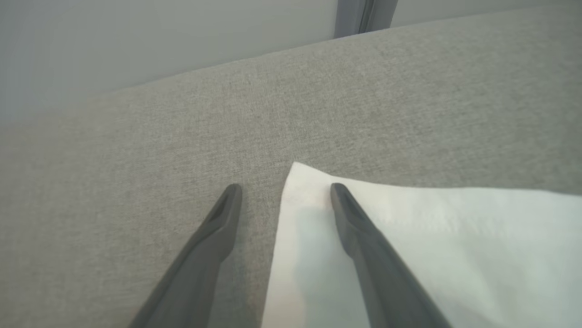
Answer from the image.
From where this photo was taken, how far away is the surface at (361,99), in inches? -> About 4 inches from the camera.
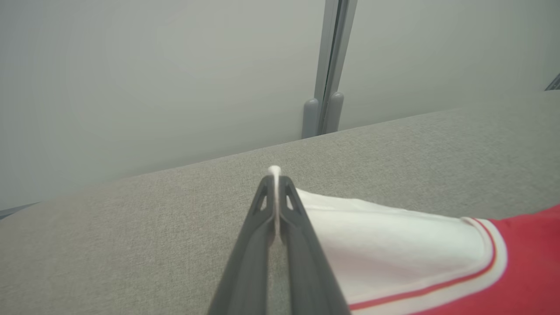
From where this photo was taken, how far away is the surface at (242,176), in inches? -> About 9 inches from the camera.
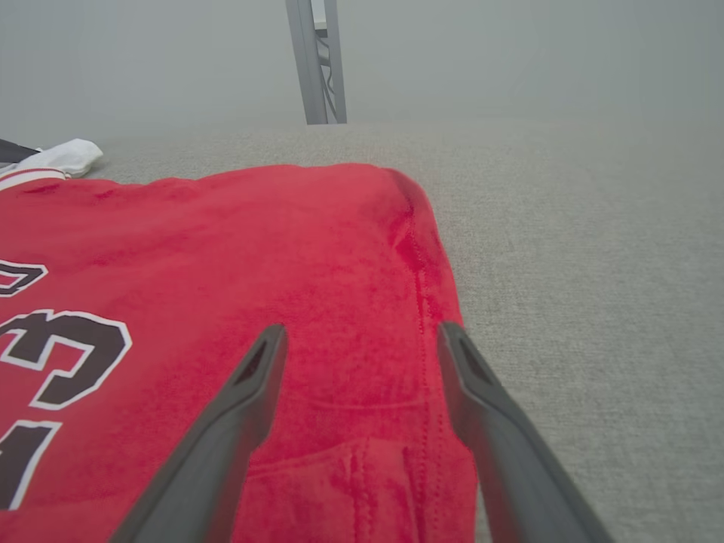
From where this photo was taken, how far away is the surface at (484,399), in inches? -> About 3 inches from the camera.
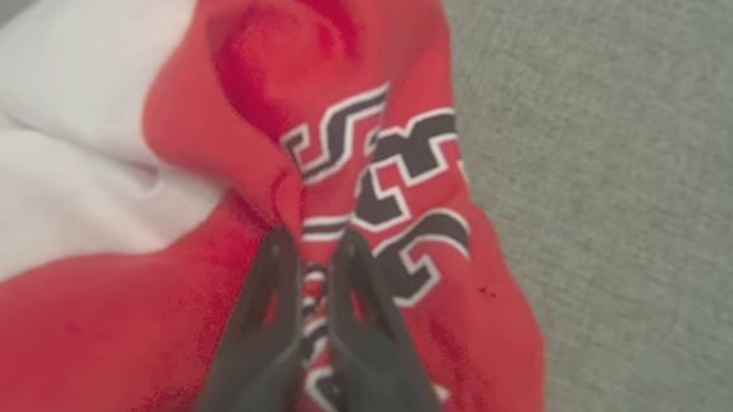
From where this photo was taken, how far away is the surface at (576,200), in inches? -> About 5 inches from the camera.
